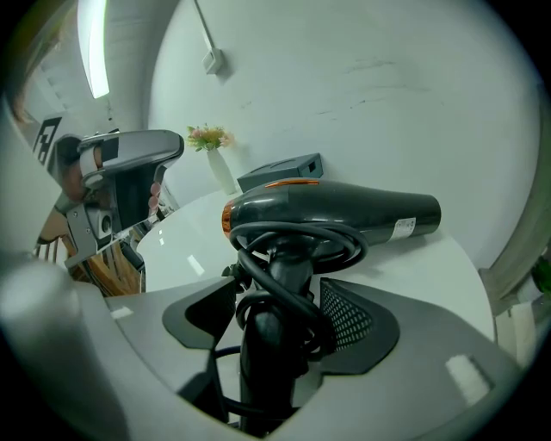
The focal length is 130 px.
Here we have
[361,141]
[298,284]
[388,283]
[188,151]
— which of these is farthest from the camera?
[188,151]

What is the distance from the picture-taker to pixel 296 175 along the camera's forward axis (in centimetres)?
29.1

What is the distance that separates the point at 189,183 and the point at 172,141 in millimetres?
1537

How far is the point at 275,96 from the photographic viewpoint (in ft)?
1.068

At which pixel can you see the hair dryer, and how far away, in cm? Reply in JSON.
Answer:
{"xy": [344, 211], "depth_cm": 10.0}

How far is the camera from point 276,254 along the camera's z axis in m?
0.103

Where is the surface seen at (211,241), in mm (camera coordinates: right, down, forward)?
(-178, 68, 329)

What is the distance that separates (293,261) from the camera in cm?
9.9

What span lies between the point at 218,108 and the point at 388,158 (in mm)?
704

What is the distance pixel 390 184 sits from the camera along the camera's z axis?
11.26 inches

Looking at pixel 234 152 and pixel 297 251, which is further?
pixel 234 152

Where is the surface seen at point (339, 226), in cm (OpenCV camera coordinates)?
(4.9, 0.8, 9.6)

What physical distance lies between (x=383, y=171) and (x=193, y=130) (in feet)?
2.222

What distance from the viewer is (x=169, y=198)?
9.743ft

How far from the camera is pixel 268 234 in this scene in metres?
0.102

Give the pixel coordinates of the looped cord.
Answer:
(303, 227)

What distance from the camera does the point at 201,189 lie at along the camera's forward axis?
45.25 inches

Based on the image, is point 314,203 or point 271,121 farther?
point 271,121

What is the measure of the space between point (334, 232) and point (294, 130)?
395 mm
